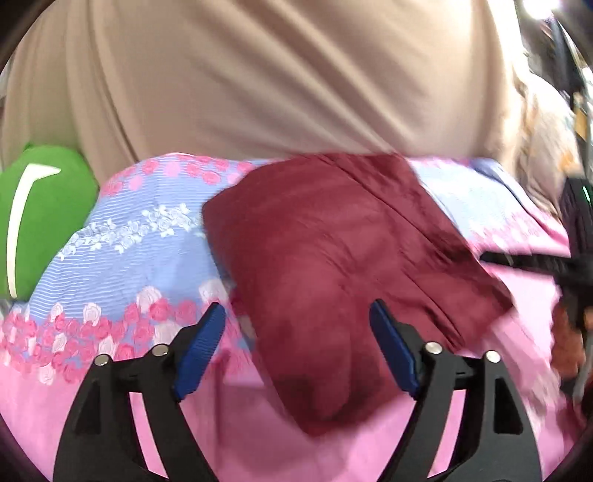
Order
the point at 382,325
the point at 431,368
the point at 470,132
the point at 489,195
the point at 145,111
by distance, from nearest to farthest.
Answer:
the point at 431,368 → the point at 382,325 → the point at 145,111 → the point at 489,195 → the point at 470,132

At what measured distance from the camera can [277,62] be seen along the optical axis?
1.108 ft

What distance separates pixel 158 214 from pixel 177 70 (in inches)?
11.01

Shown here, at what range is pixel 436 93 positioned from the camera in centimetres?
45.1

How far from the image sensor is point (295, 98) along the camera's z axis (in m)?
0.395

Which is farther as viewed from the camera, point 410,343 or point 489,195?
point 489,195

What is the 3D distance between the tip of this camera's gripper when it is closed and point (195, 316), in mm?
139

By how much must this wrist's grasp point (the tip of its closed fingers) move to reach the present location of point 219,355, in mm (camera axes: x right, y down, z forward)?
(-69, 66, 51)

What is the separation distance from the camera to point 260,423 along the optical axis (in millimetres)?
129

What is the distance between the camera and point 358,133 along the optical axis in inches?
19.00

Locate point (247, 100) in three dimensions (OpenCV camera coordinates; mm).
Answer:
(-92, -275, 377)

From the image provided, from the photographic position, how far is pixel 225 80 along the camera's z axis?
33.9 centimetres

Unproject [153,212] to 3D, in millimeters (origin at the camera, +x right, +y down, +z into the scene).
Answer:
(-230, -50, 321)

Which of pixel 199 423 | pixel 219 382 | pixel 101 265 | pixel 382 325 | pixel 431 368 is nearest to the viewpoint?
pixel 431 368

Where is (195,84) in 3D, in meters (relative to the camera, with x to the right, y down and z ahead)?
(-0.189, -0.299, 0.327)

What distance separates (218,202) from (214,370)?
24.2 cm

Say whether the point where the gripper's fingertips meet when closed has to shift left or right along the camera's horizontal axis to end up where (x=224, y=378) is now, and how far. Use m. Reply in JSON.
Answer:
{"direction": "left", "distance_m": 0.060}

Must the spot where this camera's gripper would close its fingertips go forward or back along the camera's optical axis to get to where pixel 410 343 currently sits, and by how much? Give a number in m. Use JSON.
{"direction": "back", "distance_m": 0.060}

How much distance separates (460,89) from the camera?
1.470ft

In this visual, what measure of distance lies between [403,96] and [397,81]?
0.045 metres

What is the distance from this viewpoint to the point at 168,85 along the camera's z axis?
0.311m

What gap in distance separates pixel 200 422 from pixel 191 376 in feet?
0.380

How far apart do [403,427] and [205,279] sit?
250mm

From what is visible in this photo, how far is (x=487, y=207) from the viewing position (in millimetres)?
380

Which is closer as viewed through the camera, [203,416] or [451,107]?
[203,416]

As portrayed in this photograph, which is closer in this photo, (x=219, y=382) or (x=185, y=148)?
(x=219, y=382)

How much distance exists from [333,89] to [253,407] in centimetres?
52.6
